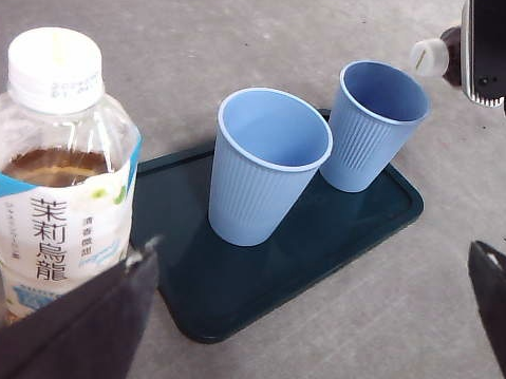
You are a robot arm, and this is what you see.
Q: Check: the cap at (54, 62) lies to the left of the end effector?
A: yep
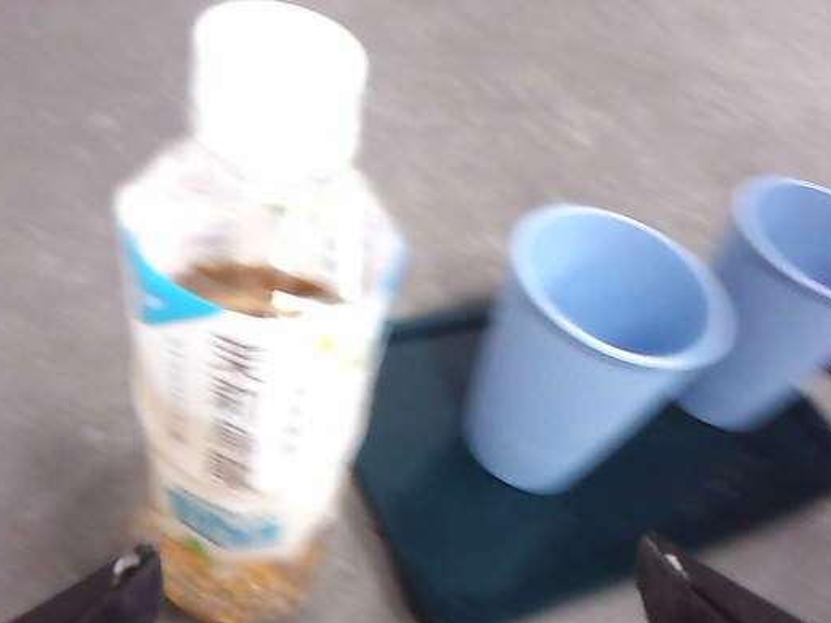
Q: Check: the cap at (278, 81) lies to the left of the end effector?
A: yep
